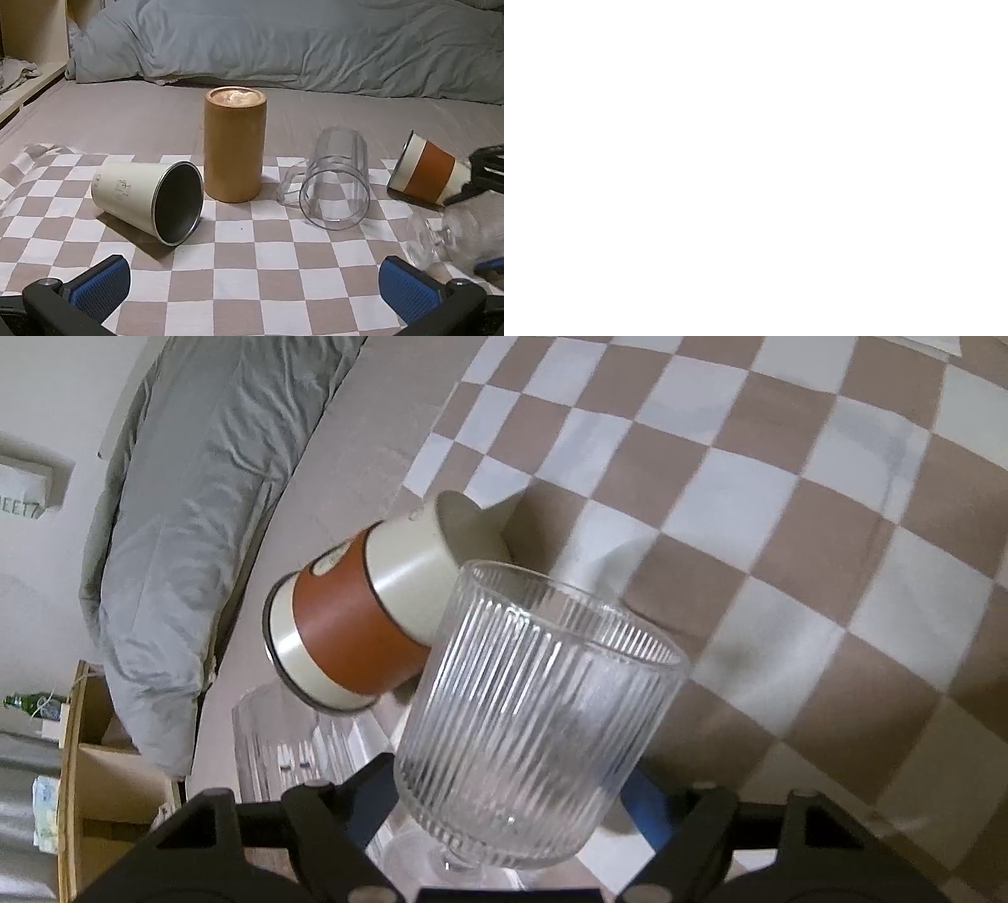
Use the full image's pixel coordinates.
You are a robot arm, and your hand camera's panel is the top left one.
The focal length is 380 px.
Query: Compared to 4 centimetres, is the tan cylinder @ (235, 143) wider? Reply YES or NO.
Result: YES
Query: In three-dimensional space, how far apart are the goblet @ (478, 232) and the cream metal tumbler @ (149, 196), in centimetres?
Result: 31.3 centimetres
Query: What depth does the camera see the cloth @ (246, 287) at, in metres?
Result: 0.321 metres
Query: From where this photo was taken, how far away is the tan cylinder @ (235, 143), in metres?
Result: 0.402 metres
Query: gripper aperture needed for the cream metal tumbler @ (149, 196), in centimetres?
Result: 6.5 centimetres
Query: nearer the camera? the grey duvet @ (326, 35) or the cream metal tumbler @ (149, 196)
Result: the cream metal tumbler
